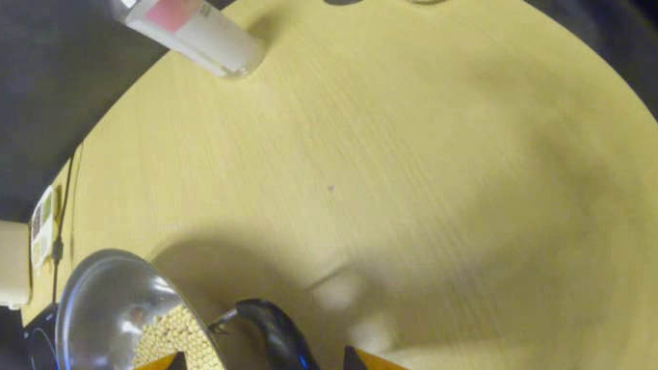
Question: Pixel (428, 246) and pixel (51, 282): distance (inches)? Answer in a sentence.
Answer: As the crow flies, pixel (428, 246) to pixel (51, 282) is 24.4 inches.

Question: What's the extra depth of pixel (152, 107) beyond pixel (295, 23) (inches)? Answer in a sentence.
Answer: Along the viewing axis, pixel (152, 107) lies beyond pixel (295, 23) by 2.4 inches.

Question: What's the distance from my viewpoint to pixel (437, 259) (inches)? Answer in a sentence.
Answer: The camera sees pixel (437, 259) at a depth of 7.0 inches.

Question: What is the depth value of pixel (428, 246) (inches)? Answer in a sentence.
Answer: The distance from the camera to pixel (428, 246) comes out to 7.2 inches.

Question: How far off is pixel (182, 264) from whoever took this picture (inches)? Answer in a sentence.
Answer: Pixel (182, 264) appears at a camera distance of 9.8 inches.

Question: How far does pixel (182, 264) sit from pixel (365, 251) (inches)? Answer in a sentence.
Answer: Measured in 3D, the distance from pixel (365, 251) to pixel (182, 264) is 6.7 inches.

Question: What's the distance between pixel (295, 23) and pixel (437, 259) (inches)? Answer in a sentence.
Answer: The 3D distance between pixel (295, 23) and pixel (437, 259) comes to 11.4 inches.

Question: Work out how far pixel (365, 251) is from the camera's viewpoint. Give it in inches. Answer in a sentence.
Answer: Pixel (365, 251) sits 7.7 inches from the camera.

